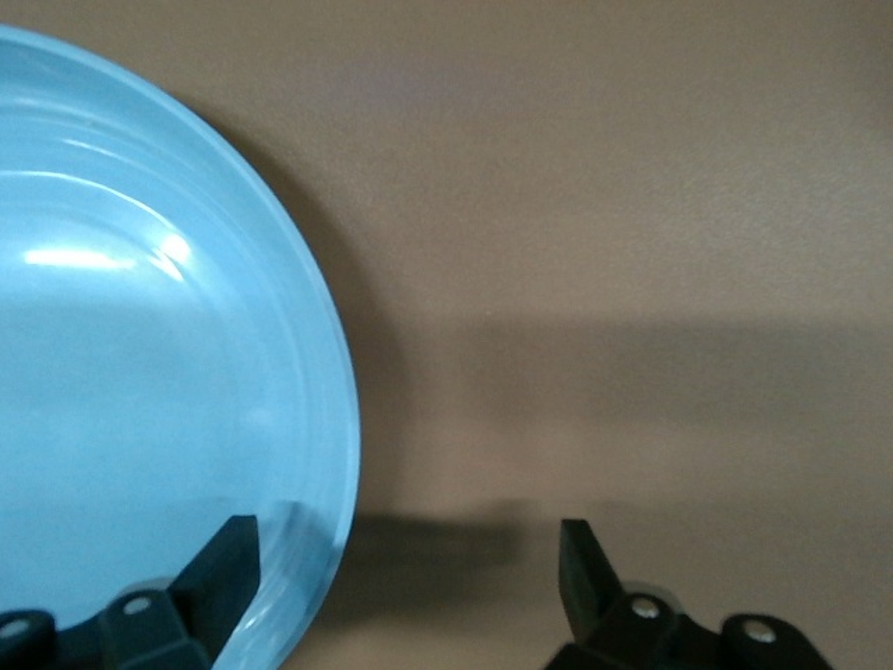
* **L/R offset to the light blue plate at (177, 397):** 0.067 meters to the left
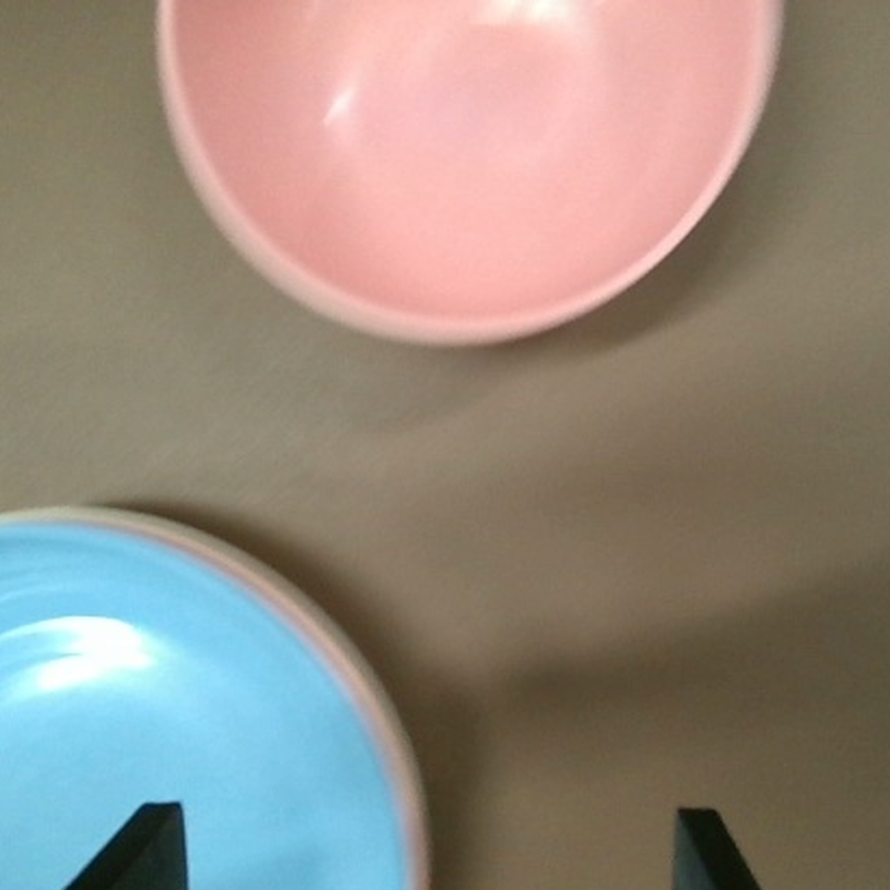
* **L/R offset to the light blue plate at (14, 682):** 0.132 meters to the left
